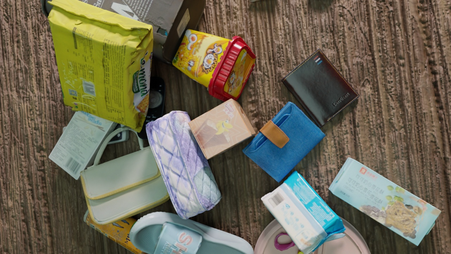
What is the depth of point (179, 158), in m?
0.575
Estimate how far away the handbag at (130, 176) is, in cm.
64.8
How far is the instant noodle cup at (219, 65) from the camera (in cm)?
62.1
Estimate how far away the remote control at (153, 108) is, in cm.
67.6
